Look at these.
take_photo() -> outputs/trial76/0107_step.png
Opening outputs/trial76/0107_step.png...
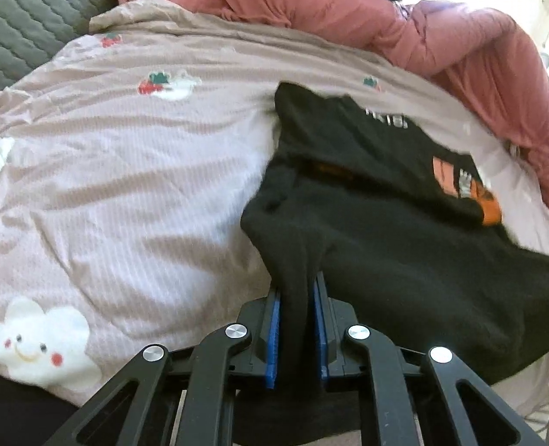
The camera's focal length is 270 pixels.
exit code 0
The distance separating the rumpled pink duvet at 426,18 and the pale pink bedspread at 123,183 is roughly 784 mm.
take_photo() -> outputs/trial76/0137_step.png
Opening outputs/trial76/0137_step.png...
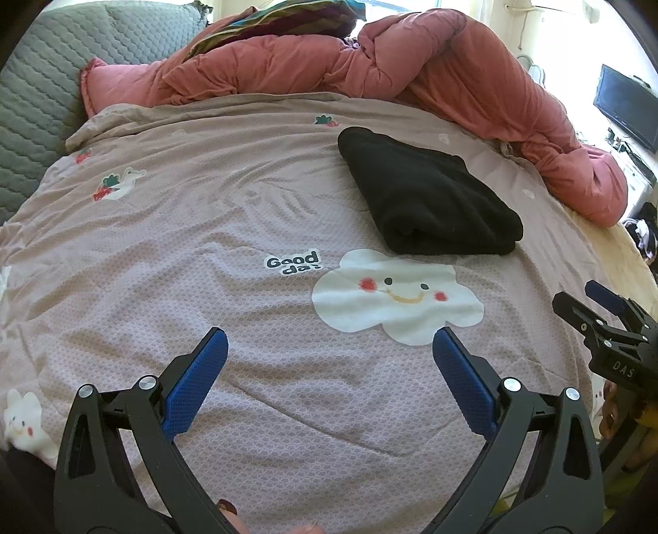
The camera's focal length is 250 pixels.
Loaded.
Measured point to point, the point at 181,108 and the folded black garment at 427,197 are 587 mm apart.
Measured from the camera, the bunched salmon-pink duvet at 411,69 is 475 mm away.
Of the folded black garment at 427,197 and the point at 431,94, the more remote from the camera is the point at 431,94.
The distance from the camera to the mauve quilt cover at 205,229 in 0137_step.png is 239 mm.
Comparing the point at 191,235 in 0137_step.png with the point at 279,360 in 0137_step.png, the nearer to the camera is the point at 279,360 in 0137_step.png.
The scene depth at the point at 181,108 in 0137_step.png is 447 mm.
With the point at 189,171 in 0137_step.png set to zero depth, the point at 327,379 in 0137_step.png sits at -162 mm.
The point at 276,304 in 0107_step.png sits 95 mm from the camera.
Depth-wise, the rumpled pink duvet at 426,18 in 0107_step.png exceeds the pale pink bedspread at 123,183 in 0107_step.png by 265 mm.
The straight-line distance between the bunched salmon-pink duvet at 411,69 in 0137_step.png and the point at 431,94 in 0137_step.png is 111 mm.
